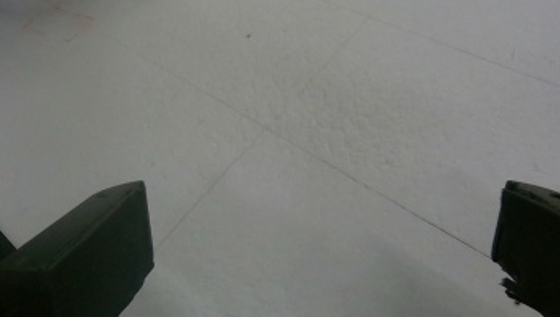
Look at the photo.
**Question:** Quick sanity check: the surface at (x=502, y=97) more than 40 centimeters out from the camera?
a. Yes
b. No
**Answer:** b

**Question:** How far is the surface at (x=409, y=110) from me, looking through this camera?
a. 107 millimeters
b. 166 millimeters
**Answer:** b

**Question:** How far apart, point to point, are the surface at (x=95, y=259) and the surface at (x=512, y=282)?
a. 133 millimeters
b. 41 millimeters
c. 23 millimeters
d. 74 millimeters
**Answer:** a

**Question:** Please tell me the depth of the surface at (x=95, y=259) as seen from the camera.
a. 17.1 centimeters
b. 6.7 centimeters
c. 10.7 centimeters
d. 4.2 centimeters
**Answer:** b

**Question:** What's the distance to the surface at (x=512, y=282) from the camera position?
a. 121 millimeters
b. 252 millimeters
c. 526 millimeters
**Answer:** a

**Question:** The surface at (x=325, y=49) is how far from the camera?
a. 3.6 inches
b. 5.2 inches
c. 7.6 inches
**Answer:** c

